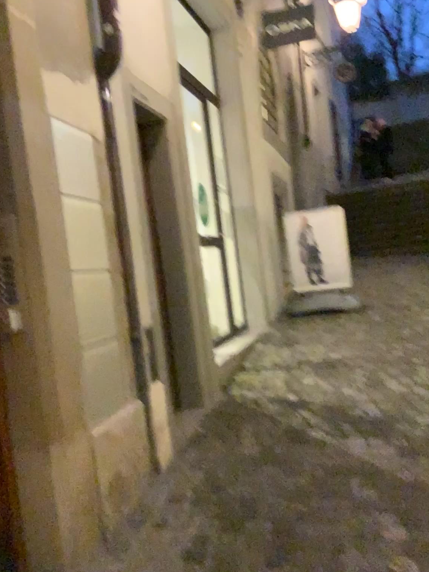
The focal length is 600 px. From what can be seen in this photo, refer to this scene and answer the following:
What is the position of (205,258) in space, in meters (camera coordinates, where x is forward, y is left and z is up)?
(4.54, 0.07, 0.21)

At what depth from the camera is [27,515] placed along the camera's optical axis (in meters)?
2.24

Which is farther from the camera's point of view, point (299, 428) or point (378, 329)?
point (378, 329)

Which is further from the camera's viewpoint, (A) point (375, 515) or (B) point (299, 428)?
(B) point (299, 428)

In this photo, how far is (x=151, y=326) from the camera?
3158 millimetres

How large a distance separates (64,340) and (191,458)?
1.21 meters

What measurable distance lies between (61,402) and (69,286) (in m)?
0.45

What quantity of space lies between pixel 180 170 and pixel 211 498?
2.11 m

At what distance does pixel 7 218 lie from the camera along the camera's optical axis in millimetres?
2177

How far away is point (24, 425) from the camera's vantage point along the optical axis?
7.28 ft

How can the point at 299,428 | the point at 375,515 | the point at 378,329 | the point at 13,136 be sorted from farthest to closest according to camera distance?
the point at 378,329 > the point at 299,428 > the point at 375,515 > the point at 13,136

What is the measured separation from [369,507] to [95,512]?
3.67 ft

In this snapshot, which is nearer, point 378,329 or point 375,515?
point 375,515

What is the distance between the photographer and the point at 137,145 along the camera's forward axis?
3.88 meters

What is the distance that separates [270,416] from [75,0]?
248 centimetres

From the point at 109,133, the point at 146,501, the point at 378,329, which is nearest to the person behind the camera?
the point at 146,501

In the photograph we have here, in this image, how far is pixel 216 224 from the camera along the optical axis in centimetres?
486

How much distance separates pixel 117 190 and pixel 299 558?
1.82m

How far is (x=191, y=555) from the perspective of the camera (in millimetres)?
2282

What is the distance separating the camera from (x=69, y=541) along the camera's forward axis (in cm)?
221

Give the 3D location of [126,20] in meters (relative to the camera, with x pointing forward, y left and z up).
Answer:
(3.57, 0.53, 1.59)

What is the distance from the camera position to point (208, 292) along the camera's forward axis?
180 inches

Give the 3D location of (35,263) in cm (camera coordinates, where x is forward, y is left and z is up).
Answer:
(223, 66, 8)
